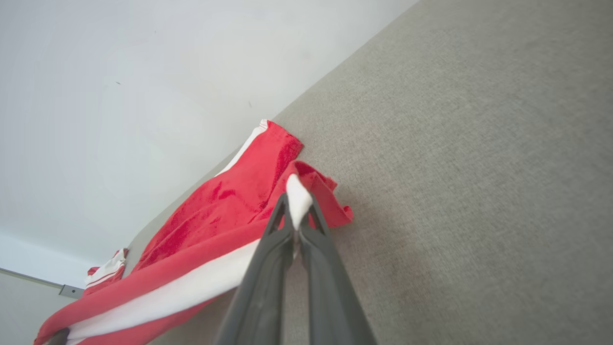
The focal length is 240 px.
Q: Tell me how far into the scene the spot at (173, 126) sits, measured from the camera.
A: It's about 25.0 inches away.
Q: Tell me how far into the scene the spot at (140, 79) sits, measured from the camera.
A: It's about 21.5 inches away.
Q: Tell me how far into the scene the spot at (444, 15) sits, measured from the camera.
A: It's about 11.0 inches away.
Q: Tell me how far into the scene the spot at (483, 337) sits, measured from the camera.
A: It's about 4.6 inches away.
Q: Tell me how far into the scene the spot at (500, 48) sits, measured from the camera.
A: It's about 7.9 inches away.
